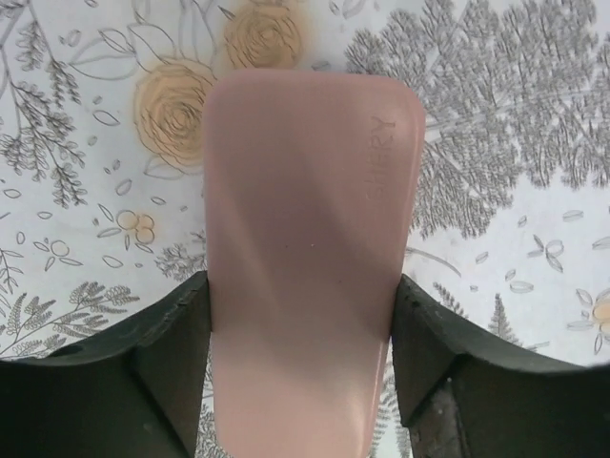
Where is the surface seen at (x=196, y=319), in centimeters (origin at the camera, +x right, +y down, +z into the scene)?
(-3.3, 2.6, 11.0)

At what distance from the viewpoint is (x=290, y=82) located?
0.351 feet

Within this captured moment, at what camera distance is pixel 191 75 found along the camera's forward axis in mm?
137

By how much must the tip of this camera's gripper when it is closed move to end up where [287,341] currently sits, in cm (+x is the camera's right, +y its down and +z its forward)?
(-0.5, 2.0, -1.4)

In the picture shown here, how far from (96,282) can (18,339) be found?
0.059 m

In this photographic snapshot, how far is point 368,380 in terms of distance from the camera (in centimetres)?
13.9

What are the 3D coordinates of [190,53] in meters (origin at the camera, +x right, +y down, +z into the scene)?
(-0.042, -0.065, 0.134)

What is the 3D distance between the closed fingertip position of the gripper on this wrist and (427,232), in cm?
5.6

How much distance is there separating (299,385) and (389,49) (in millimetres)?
128

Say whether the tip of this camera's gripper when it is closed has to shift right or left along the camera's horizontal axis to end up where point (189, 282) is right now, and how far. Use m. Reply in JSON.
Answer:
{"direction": "left", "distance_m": 0.039}

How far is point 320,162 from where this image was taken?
0.113m

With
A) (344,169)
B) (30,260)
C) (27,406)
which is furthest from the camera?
(30,260)

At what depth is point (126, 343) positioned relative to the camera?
7.8cm

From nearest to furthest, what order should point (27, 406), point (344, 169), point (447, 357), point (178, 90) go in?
point (27, 406)
point (447, 357)
point (344, 169)
point (178, 90)

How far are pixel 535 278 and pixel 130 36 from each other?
188mm

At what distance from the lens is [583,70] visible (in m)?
0.129

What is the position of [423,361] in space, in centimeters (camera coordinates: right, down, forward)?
(2.9, 3.2, 9.3)

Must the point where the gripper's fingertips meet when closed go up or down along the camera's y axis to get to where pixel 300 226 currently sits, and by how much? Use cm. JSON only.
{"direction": "up", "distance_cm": 2.1}

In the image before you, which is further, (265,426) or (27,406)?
(265,426)

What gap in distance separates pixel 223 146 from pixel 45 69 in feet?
0.279

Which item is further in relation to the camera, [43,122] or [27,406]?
[43,122]

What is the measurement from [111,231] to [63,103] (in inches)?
2.11

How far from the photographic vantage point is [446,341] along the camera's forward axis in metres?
0.081

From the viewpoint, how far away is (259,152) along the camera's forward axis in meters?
0.113

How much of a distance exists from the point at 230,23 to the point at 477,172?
107 millimetres

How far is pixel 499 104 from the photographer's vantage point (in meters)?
0.135
